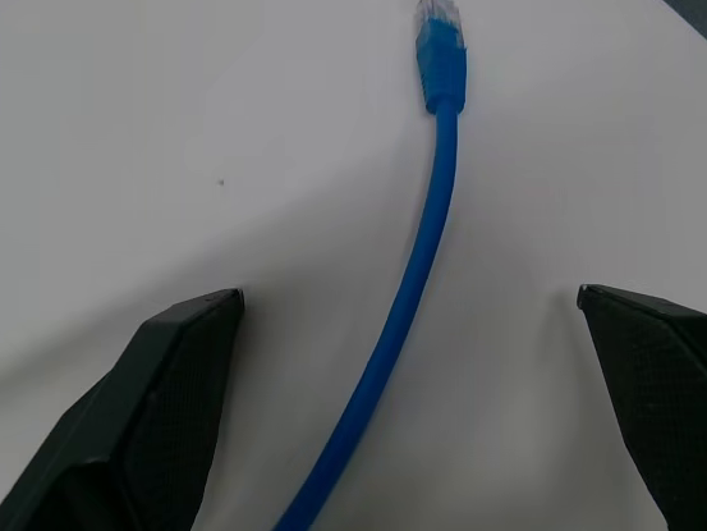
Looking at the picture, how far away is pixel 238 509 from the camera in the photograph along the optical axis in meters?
0.09

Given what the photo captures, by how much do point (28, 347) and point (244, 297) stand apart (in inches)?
1.67

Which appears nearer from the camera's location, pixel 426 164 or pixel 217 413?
pixel 217 413

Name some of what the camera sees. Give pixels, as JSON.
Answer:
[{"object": "blue cable", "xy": [422, 259]}]

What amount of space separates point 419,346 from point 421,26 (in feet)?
0.27

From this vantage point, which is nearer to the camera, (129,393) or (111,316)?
(129,393)

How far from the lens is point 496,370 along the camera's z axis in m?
0.10

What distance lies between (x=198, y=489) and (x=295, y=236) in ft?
0.17

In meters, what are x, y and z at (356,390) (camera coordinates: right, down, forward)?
(0.001, 0.023, 0.092)

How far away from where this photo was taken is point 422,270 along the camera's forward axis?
10.0cm

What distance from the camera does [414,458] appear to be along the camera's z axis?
0.09m

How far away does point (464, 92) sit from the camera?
119 mm

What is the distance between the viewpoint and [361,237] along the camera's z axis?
4.29 inches

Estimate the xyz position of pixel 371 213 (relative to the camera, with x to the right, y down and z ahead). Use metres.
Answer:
(0.004, -0.012, 0.111)

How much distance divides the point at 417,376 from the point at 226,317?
1.51 inches

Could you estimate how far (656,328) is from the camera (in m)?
0.07

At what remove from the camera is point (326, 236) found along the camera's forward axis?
109 millimetres
